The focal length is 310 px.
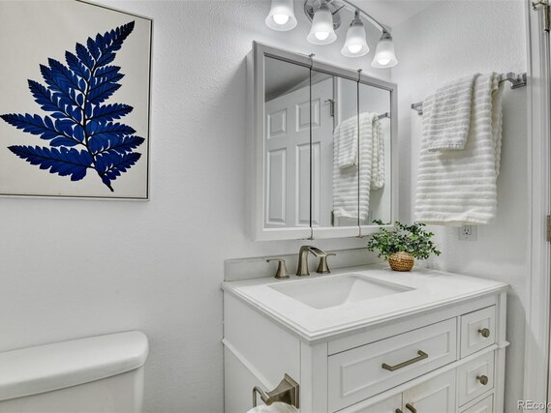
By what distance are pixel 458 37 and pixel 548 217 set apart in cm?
91

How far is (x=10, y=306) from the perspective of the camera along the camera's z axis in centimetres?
94

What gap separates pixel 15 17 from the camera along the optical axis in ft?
3.10

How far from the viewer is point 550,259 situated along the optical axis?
1.18 meters

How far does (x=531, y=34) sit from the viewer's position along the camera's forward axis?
1.22 metres

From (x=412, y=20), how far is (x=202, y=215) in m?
1.54

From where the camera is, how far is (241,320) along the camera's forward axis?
1.11 meters

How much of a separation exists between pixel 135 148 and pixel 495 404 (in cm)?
170

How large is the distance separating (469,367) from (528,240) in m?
0.54

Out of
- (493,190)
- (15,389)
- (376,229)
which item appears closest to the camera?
(15,389)

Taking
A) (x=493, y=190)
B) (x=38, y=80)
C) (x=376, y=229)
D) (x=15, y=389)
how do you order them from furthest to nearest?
1. (x=376, y=229)
2. (x=493, y=190)
3. (x=38, y=80)
4. (x=15, y=389)

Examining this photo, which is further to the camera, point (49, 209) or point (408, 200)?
point (408, 200)

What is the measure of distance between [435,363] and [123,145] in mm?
1289

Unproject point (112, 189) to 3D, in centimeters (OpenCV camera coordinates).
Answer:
(-57, -6, 107)

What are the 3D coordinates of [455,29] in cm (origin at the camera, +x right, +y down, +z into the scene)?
(86, -85, 149)

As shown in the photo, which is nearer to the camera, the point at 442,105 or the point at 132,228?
the point at 132,228

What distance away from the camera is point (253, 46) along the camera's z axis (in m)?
1.26

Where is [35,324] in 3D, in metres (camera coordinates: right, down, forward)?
(-0.76, 0.38, 0.97)

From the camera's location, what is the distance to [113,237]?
108cm

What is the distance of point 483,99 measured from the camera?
1264 mm

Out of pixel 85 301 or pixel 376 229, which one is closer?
pixel 85 301

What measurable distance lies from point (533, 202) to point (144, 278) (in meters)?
1.50

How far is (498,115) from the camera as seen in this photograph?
4.20ft
